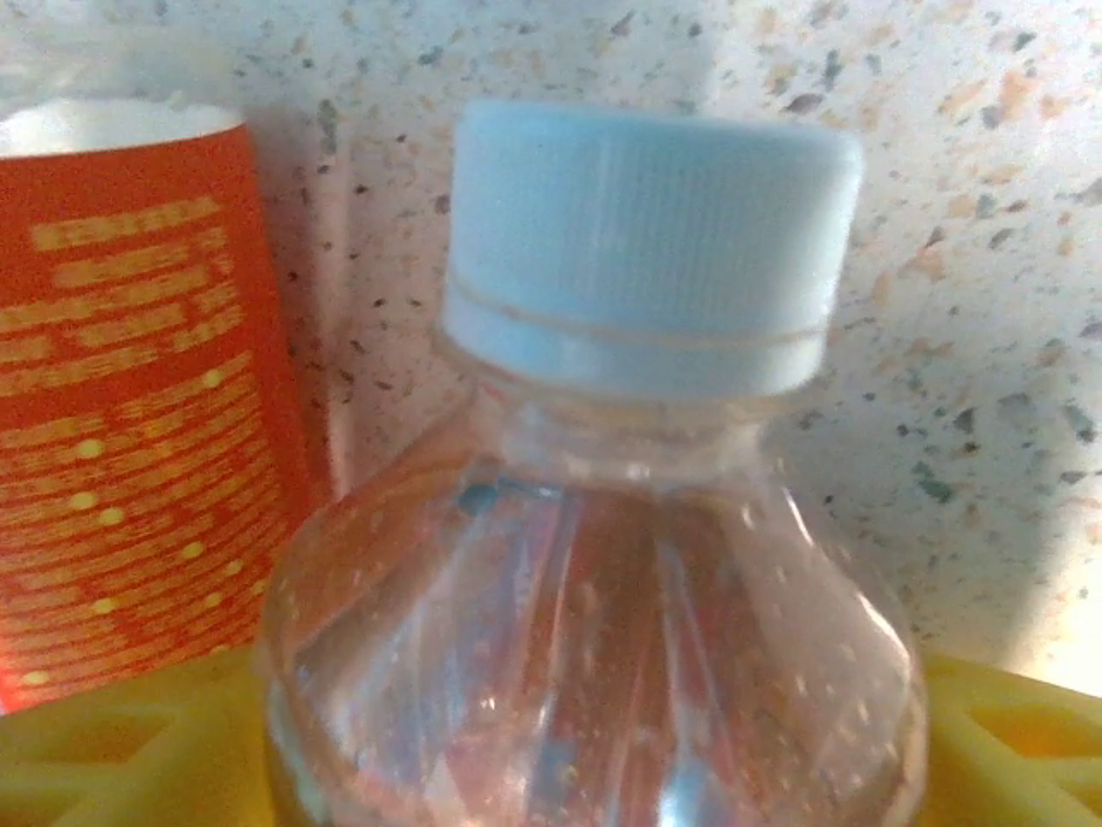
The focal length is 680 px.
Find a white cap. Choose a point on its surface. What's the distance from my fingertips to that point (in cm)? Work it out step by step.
Where the fingertips would meet: pixel (563, 670), depth ≈ 9.3 cm
White cap: pixel (644, 257), depth ≈ 7.6 cm
Forward = object depth - fingertip depth = 7.6 - 9.3 = -1.7 cm
Right of the fingertips ≈ 0.9 cm
Down from the fingertips ≈ -5.3 cm
Straight-line distance = √(forward² + right² + down²) = √((-1.7)² + 0.9² + (-5.3)²) = 5.6 cm
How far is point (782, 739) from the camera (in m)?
0.063
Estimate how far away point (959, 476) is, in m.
0.080
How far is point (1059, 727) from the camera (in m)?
0.067
